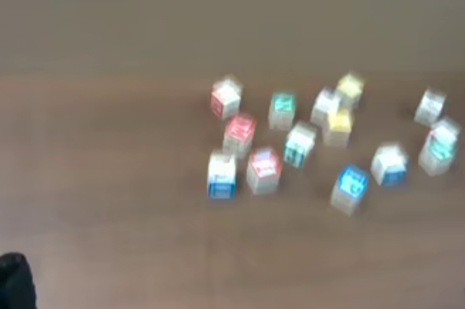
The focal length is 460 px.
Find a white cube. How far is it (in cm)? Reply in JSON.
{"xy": [391, 160], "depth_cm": 57.2}
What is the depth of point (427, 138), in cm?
63.1
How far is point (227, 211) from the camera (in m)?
0.512
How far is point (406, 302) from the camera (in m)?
0.458
